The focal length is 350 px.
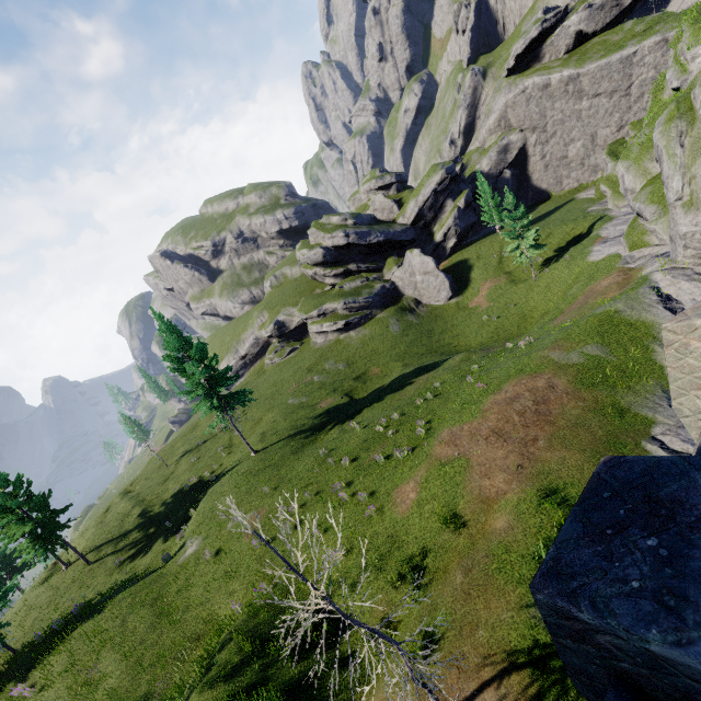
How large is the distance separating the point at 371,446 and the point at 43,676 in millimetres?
22546

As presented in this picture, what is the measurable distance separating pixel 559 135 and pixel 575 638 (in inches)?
2692

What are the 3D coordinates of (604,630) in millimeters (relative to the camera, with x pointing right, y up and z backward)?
(1436, -1585, -1985)

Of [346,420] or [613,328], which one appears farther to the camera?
[346,420]

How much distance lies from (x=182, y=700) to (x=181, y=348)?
21783mm

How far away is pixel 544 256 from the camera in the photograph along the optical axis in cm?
4428

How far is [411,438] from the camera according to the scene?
884 inches

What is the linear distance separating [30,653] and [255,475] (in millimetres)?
16657

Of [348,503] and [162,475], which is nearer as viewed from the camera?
[348,503]

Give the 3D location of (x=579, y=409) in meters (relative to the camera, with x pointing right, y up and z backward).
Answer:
(10.98, -2.80, -16.77)

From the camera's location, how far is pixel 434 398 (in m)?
26.9

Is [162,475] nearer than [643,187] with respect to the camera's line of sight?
No

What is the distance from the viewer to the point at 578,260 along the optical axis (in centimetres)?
3525

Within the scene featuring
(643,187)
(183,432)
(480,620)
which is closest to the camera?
(480,620)

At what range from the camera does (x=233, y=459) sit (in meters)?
35.3

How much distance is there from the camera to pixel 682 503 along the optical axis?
2201 mm

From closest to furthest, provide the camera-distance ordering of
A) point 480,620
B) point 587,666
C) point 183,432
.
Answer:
point 587,666
point 480,620
point 183,432

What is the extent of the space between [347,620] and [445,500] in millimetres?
10386

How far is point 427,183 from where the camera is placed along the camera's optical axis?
5422 centimetres

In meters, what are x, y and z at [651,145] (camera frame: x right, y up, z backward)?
(26.50, 18.10, -30.89)

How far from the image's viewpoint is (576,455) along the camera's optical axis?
1449cm

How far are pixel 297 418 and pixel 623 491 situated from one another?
116 feet

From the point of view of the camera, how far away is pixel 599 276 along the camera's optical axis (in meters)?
29.6
